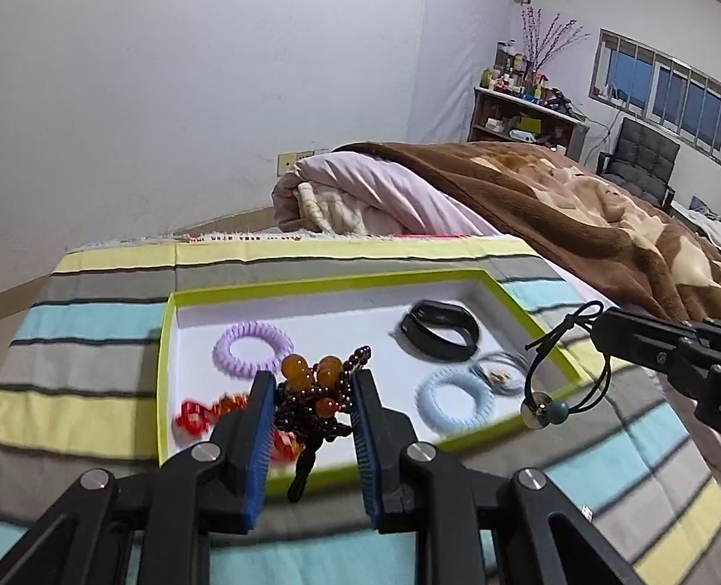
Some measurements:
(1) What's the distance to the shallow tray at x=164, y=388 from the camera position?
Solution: 18.8 cm.
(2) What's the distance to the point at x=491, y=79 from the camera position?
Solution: 208.4 cm.
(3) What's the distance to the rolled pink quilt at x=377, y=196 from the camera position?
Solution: 63.3 cm.
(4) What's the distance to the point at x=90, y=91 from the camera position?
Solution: 74.0 cm.
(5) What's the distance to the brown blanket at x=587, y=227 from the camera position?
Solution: 64.6 cm.
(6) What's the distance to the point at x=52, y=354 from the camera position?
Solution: 20.8 cm.
